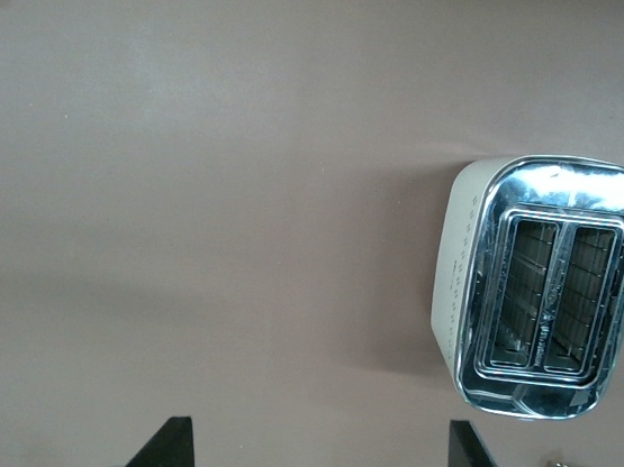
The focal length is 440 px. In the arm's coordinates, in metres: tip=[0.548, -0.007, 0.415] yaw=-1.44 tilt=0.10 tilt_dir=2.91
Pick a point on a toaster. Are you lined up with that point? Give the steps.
Toaster: at (544, 238)
Going straight down, the gripper lands at: (352, 250)
Gap right in the picture ~ 0.186 m
Gap up in the picture ~ 0.035 m
Picture right, in the arm's axes = (cos(yaw), sin(yaw)) = (cos(-1.44), sin(-1.44)) = (0.130, -0.991)
Picture up, in the arm's axes = (-sin(yaw), cos(yaw)) = (0.991, 0.130)
Move = gap right * picture right + gap up * picture up = 0.186 * (0.130, -0.991) + 0.035 * (0.991, 0.130) = (0.059, -0.180) m
Target = tip + move = (0.548, -0.007) + (0.059, -0.180) = (0.607, -0.187) m
Length of the move = sqrt(0.059**2 + (-0.180)**2) = 0.189 m
Lined up (within 0.02 m)? 0.189 >= 0.02, so no
